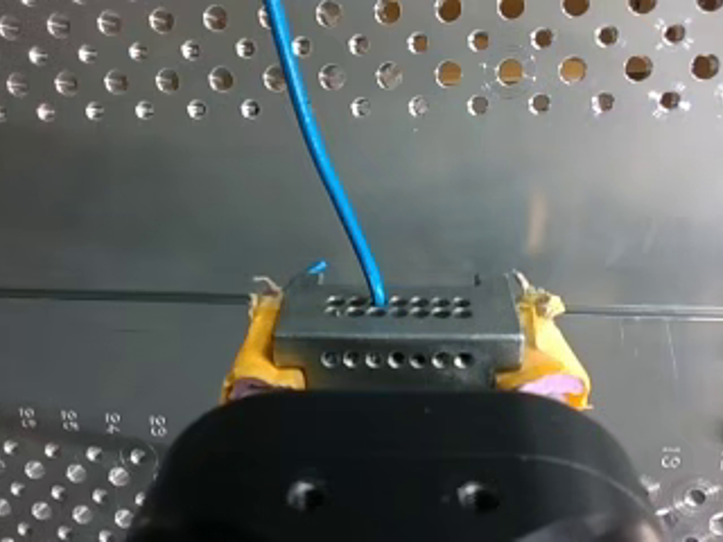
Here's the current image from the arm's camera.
> Distance from camera: which is greater, the spot at pixel (59, 324) or the grey connector located at (394, 321)?
the spot at pixel (59, 324)
> Determine whether the spot at pixel (206, 125) is positioned at a distance of less than 10 cm from the camera. (Y/N)
N
> Between the spot at pixel (157, 285) and the spot at pixel (663, 233), which is nearer the lens?
the spot at pixel (663, 233)
> Is the spot at pixel (132, 32) further back in the scene than the spot at pixel (44, 470)? (Y/N)
N
> How far away from the viewer does the spot at pixel (315, 181) sit? Measure in cm.
24.3 cm
> What's the spatial distance between the spot at pixel (59, 324) and the grey connector located at (394, 321)? Measure in cm.
20.4 cm
> Please estimate how far the spot at pixel (206, 125) lies from the spot at pixel (315, 181). Measure in cm.
4.4 cm
